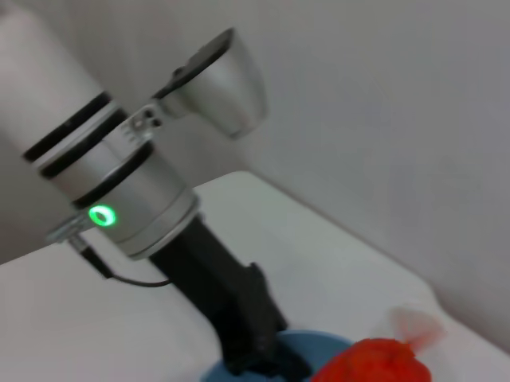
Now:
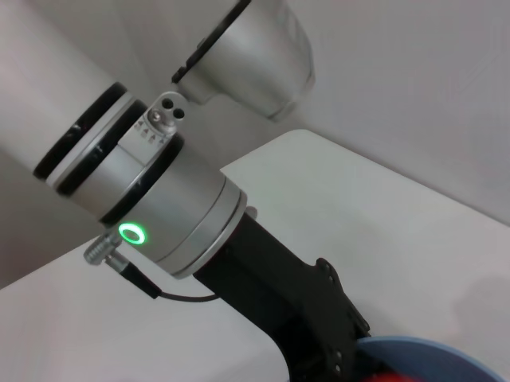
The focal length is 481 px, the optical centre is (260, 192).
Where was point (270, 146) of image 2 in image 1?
[215, 182]
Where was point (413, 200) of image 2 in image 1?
[337, 244]
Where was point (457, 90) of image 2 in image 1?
[378, 153]
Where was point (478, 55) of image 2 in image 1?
[396, 127]
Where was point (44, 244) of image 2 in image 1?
out of view
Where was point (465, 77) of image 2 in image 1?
[386, 144]
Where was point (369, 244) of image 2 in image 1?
[295, 278]
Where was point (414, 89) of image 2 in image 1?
[345, 148]
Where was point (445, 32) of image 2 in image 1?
[373, 105]
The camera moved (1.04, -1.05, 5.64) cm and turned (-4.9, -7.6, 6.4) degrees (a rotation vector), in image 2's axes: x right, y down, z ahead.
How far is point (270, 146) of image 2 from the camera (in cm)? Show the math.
Match in image 1: (215, 182)
Lens distortion: small
Without the rotation = (215, 182) rotated by (4.9, 7.6, -6.4) degrees = (276, 142)
Parallax in x = 276 - 270 = 6 px, too small to triangulate
Depth by eye ~ 72.6 cm
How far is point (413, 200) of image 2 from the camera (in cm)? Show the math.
Match in image 1: (337, 244)
Lens distortion: small
Without the rotation = (337, 244) rotated by (4.9, 7.6, -6.4) degrees = (407, 191)
Parallax in y = 191 - 200 = -9 px, too small to triangulate
Depth by eye ~ 53.1 cm
